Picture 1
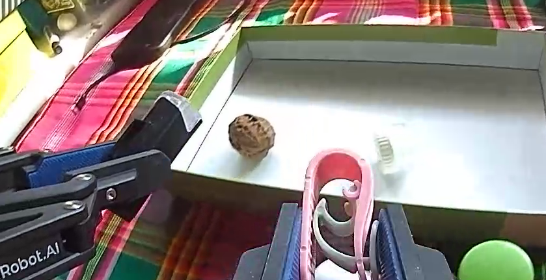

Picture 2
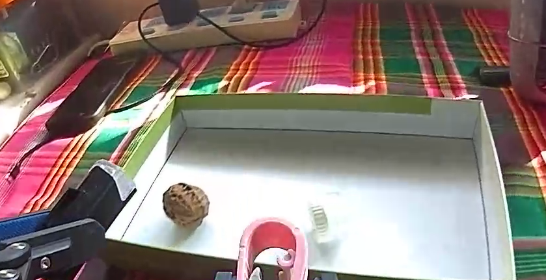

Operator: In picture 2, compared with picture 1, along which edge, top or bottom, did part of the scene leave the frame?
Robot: Bottom.
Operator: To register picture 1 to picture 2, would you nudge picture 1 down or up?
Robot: Down.
